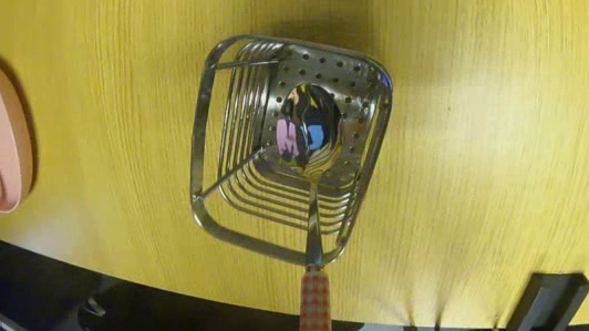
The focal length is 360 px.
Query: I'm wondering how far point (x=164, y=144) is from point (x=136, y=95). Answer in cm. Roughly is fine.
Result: 5 cm
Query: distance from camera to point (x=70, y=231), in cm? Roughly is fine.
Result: 38 cm
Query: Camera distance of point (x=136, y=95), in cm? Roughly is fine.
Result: 28 cm
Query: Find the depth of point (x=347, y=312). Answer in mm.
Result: 291 mm
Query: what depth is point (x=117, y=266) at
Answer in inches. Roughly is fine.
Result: 15 in
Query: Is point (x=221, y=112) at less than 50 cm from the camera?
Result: yes
